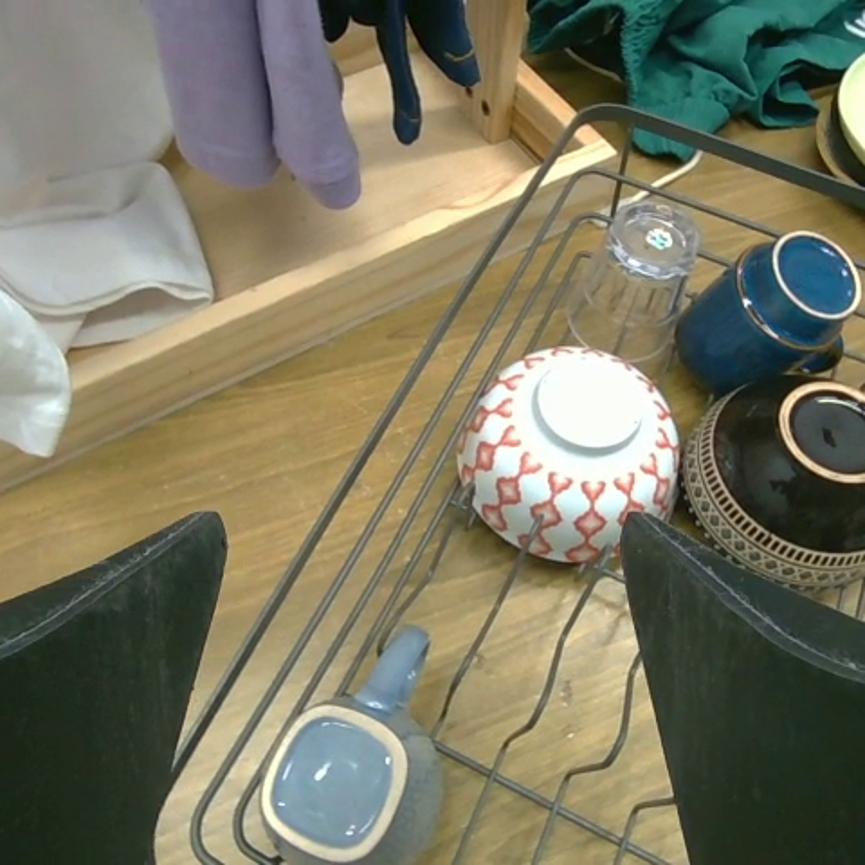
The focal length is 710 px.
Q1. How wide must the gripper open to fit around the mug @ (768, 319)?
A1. It measures about 6.4 cm.

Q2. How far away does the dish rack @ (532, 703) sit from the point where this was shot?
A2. Estimated at 34.0 cm.

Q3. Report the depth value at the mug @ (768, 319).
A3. 34.3 cm, roughly.

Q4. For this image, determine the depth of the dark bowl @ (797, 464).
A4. 31.2 cm or so.

